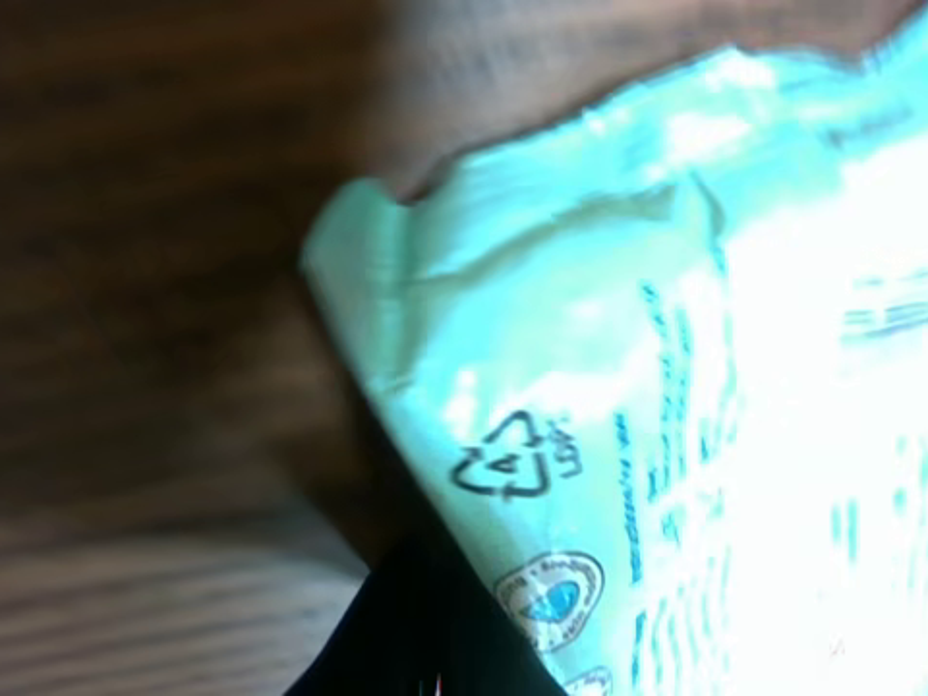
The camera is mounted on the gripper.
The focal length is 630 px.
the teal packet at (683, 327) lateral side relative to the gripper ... right
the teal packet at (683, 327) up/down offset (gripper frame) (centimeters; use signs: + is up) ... 3.8
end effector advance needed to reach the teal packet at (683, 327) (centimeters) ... 0.5
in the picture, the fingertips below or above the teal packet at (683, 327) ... below
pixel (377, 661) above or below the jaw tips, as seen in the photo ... below
